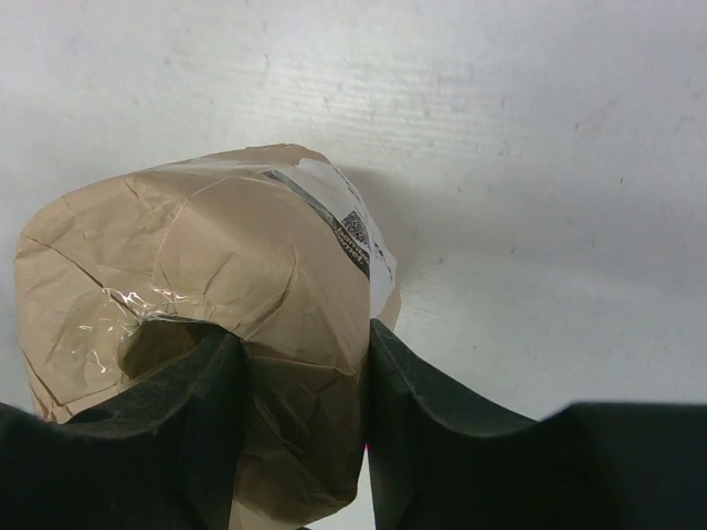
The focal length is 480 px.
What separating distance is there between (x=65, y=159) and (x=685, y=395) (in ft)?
1.313

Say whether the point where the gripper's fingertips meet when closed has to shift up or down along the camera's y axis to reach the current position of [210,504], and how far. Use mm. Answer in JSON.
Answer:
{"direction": "down", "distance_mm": 25}

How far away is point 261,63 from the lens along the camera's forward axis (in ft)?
0.894

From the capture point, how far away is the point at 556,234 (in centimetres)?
25.9

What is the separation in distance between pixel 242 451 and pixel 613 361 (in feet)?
0.727

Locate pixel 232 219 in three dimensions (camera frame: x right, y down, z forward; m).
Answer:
(-0.029, -0.011, 0.112)

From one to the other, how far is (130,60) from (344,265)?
249mm

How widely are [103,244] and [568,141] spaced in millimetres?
224

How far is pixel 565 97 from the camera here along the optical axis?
0.805 feet

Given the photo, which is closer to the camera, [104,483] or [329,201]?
[104,483]

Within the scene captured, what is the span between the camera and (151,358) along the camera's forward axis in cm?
12.8

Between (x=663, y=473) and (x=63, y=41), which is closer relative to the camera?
(x=663, y=473)

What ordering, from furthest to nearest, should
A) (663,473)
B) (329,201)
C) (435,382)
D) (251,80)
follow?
(251,80)
(329,201)
(435,382)
(663,473)

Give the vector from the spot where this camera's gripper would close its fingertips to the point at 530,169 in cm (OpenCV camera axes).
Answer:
(10.7, -6.7, 10.7)

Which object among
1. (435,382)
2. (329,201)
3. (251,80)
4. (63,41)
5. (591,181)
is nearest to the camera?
(435,382)

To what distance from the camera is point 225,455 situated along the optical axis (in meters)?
0.101

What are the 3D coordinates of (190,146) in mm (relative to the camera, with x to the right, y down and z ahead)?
(-102, -74, 292)

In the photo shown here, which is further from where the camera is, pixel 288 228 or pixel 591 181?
pixel 591 181

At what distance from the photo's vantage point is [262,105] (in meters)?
0.278

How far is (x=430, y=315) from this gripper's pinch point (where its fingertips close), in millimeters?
147

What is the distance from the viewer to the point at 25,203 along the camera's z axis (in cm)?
32.9

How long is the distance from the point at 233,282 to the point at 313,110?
0.186 metres

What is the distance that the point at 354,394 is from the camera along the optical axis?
0.115 meters

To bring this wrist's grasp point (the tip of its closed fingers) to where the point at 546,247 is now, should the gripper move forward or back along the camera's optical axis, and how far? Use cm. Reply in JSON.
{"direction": "forward", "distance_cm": 11.3}

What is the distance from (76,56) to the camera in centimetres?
29.6

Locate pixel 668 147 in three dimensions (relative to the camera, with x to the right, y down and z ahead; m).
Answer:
(0.150, -0.056, 0.241)

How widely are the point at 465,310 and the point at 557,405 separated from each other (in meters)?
0.073
